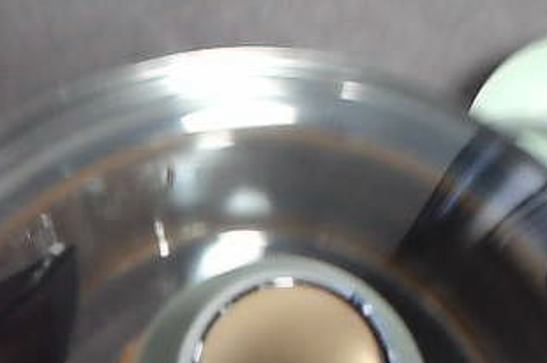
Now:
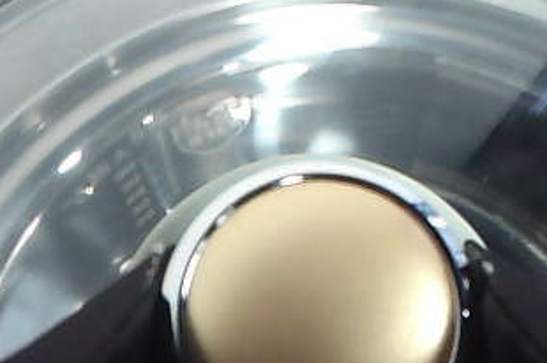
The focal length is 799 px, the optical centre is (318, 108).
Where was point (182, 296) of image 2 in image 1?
moved
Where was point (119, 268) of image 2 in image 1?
hidden
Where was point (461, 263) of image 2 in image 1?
moved
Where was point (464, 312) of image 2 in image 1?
moved
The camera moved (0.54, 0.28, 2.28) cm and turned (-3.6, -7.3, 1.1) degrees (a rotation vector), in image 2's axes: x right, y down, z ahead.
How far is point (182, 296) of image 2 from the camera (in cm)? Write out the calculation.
Match in image 1: it moved, so can't triangulate
Depth ≈ 11.3 cm
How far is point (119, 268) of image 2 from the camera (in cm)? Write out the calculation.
Match in image 1: hidden, so can't triangulate
Depth ≈ 18.2 cm
